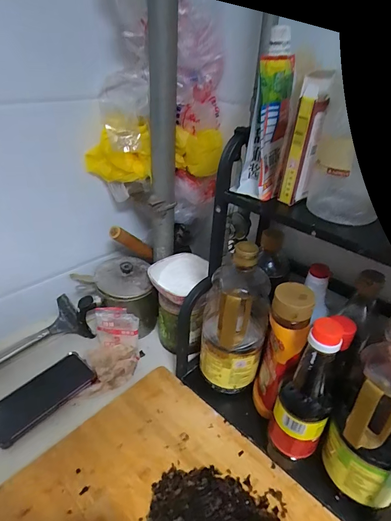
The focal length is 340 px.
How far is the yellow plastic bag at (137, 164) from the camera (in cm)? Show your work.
Opposite edges: (84, 156), (222, 146)
Real size: about 23.7 cm
Size in pixels = sqrt((222 - 84)^2 + (156 - 146)^2) = 138 px
Distance = focal length * real size / size in pixels = 340 * 23.7 / 138 = 58.4 cm
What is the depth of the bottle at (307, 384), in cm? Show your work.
Opposite edges: (327, 316), (279, 461)
Real size: about 19.1 cm
Size in pixels = sqrt((327 - 279)^2 + (461 - 316)^2) = 153 px
Distance = focal length * real size / size in pixels = 340 * 19.1 / 153 = 42.4 cm
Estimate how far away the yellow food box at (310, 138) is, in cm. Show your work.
Opposite edges: (321, 70), (291, 205)
Real size: about 15.4 cm
Size in pixels = sqrt((321 - 291)^2 + (205 - 70)^2) = 138 px
Distance = focal length * real size / size in pixels = 340 * 15.4 / 138 = 37.9 cm
